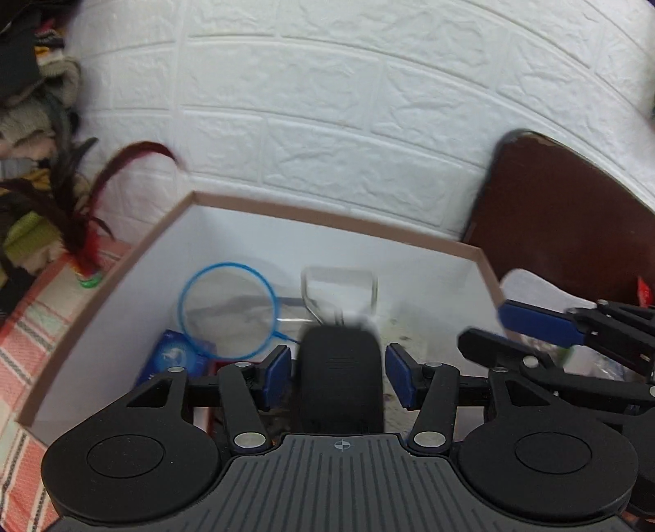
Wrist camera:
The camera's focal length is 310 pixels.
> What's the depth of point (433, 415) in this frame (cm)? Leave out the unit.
6.9
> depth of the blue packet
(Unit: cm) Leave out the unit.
23.8
